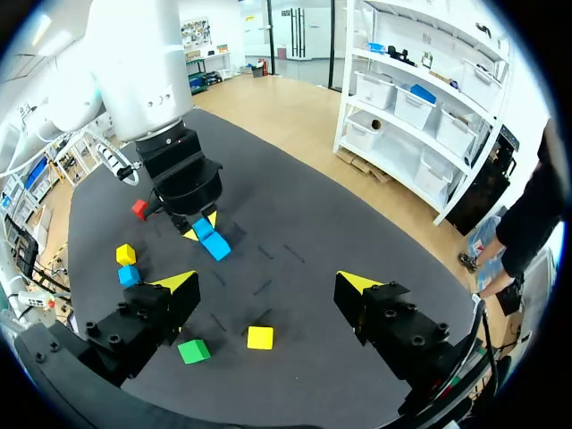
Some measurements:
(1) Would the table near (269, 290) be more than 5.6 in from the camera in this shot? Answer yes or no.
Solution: yes
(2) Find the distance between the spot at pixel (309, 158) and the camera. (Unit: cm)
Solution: Its depth is about 154.2 cm.
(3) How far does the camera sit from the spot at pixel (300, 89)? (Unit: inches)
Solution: Close to 104.0 in.
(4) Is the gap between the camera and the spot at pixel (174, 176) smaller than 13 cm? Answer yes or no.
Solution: no
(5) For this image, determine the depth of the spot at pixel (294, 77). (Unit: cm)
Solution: Looks like 302.3 cm.
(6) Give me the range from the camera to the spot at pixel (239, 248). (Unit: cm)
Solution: Approximately 30.9 cm.
